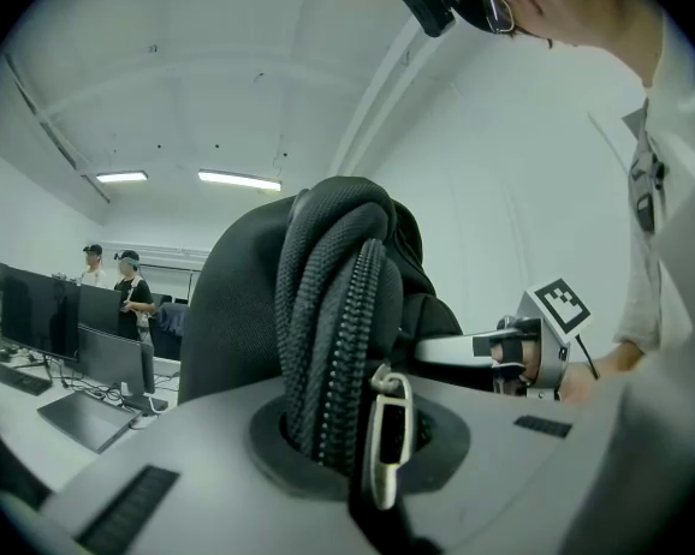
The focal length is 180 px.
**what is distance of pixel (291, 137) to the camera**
It's roughly 200.9 centimetres from the lens.

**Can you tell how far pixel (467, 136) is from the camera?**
Maybe 81.2 centimetres.

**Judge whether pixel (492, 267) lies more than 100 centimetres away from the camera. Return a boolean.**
False

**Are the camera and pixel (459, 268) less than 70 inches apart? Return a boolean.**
True

